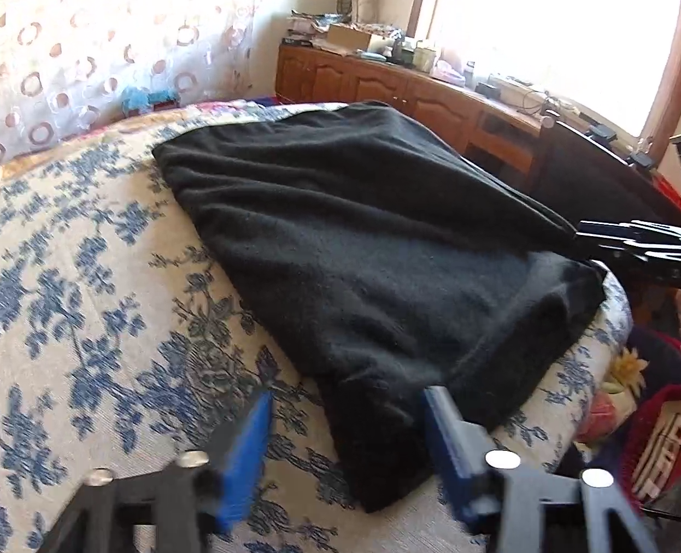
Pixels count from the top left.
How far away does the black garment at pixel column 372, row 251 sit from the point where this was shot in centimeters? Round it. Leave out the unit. 18
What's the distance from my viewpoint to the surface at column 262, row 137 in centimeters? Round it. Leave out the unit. 27
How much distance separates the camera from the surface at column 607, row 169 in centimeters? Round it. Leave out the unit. 51
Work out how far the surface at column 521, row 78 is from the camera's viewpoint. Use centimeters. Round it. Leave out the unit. 124
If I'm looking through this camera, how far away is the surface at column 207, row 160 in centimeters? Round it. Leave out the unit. 23
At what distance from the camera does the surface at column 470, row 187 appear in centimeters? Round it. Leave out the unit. 23
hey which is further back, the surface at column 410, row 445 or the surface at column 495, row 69 surface at column 495, row 69
